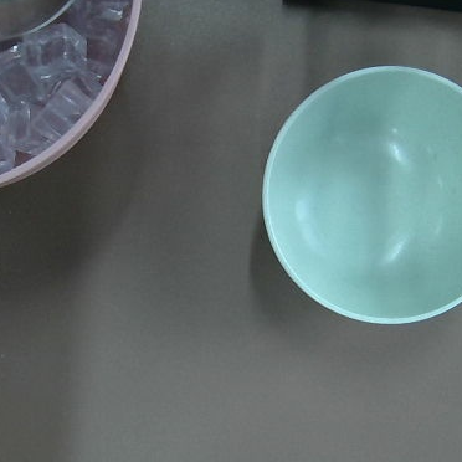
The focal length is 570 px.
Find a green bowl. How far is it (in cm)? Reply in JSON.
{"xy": [390, 203], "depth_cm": 35.1}
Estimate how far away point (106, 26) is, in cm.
28.5
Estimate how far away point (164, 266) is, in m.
0.354
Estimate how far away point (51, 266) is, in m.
0.352
